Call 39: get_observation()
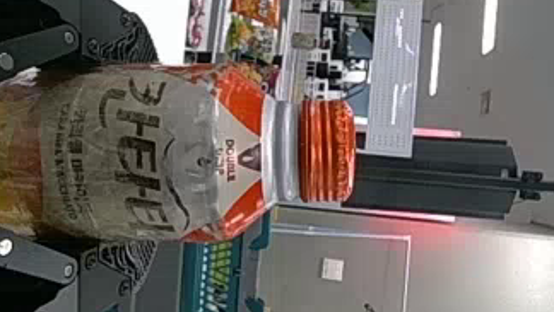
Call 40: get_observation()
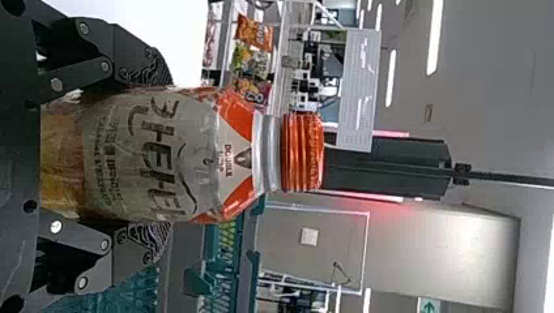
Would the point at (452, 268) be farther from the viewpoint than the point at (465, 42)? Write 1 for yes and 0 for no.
0
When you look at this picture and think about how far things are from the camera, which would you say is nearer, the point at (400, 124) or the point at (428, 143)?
point at (428, 143)
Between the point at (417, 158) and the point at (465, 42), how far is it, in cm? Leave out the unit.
266
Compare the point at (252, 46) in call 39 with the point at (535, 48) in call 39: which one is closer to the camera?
point at (252, 46) in call 39
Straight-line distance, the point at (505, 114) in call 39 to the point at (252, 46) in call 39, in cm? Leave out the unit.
294
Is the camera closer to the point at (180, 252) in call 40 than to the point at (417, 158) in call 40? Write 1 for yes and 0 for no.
1
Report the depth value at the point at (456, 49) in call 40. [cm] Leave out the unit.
350
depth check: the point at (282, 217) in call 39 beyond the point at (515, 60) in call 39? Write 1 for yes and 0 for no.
0
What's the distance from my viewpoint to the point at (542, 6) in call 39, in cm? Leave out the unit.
304
